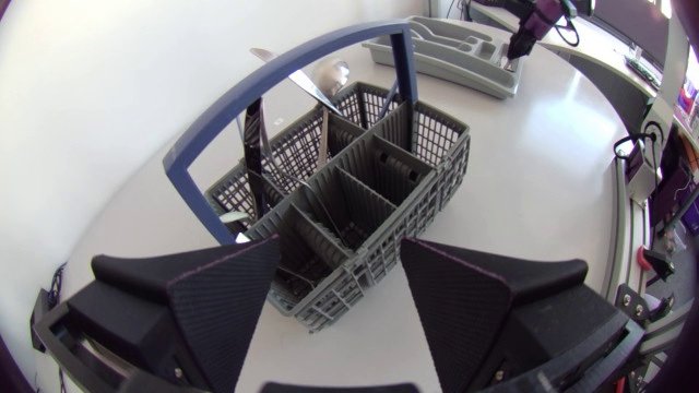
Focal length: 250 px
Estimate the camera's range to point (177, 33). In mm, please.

431 millimeters

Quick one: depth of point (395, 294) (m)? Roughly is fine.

0.24 meters

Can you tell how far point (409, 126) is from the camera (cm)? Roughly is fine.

26 centimeters

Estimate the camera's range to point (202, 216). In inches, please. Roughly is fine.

5 inches

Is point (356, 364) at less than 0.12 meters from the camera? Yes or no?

no

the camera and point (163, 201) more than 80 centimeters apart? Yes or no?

no

